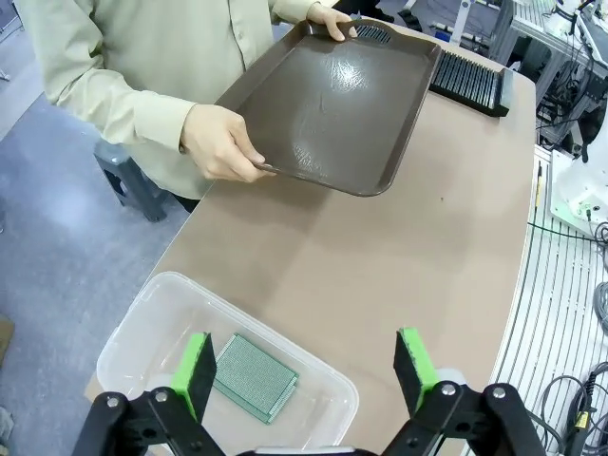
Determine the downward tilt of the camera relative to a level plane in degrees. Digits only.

64

